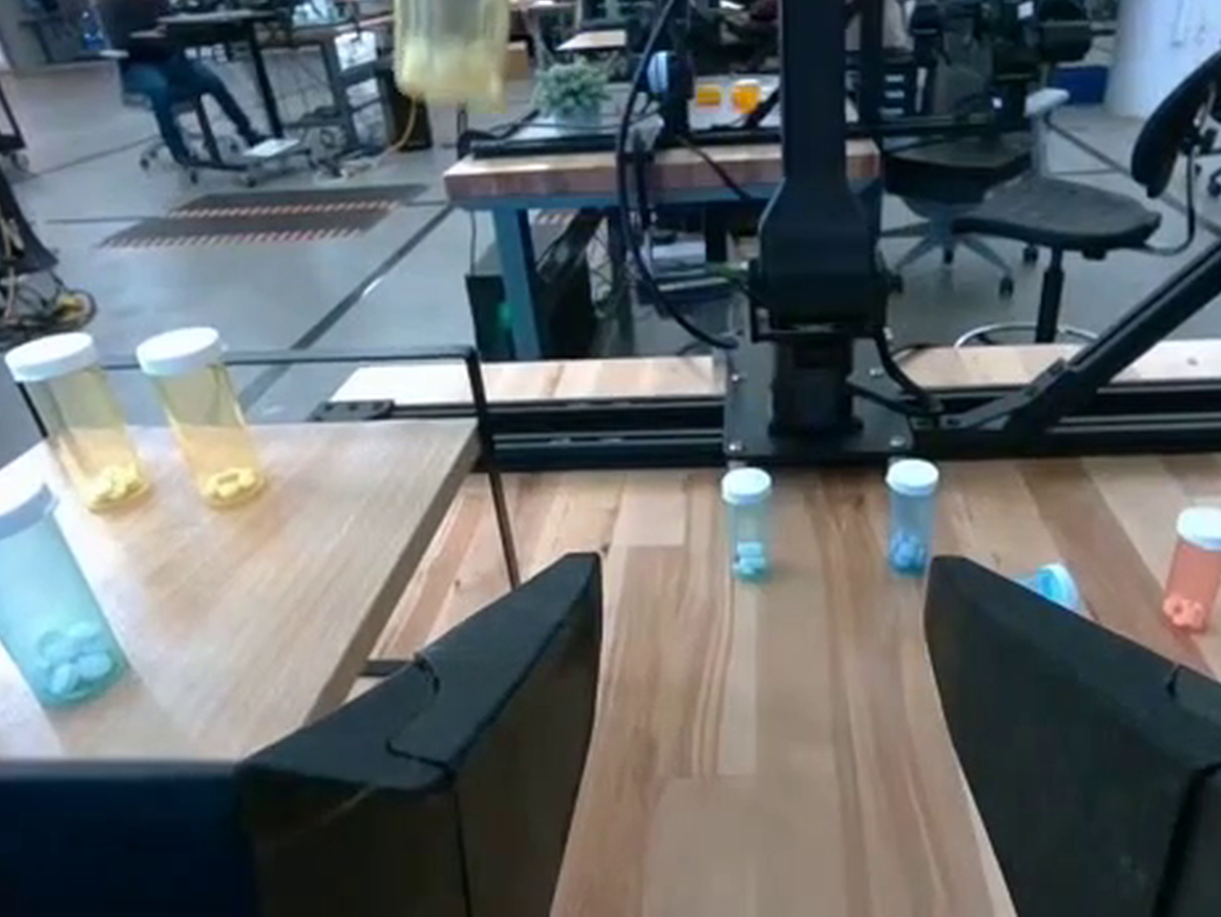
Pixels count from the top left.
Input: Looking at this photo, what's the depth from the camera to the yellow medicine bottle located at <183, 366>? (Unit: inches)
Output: The yellow medicine bottle located at <183, 366> sits about 11.5 in away.
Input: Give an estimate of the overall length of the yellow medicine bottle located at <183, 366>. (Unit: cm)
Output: I make the yellow medicine bottle located at <183, 366> about 6.5 cm.
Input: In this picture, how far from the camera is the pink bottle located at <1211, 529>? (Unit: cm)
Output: About 40.5 cm.
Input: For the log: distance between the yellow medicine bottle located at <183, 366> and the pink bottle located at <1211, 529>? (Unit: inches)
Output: 17.3 in or so.
